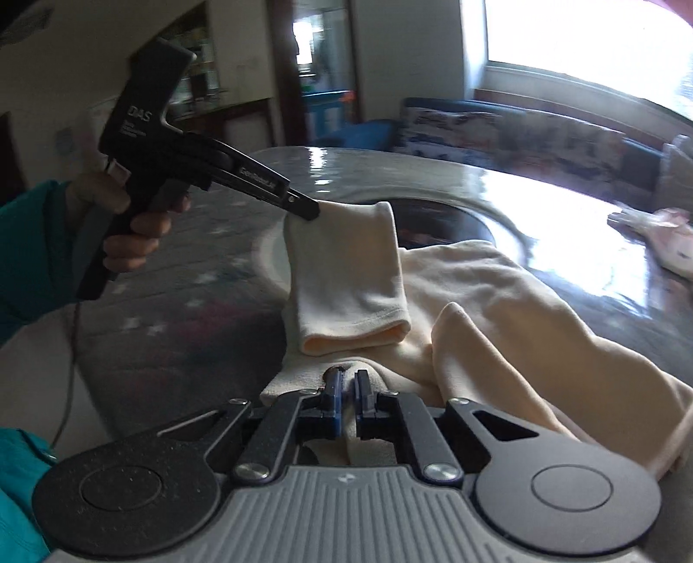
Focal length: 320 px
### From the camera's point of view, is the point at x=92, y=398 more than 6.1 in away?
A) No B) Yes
B

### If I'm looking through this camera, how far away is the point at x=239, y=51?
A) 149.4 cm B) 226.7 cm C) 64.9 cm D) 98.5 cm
B

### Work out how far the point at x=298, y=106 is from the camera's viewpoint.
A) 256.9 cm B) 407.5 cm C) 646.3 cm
A

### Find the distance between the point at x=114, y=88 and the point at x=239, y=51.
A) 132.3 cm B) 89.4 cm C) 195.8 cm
C

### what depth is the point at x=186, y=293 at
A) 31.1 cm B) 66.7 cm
A

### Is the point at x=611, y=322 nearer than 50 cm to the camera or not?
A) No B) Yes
B

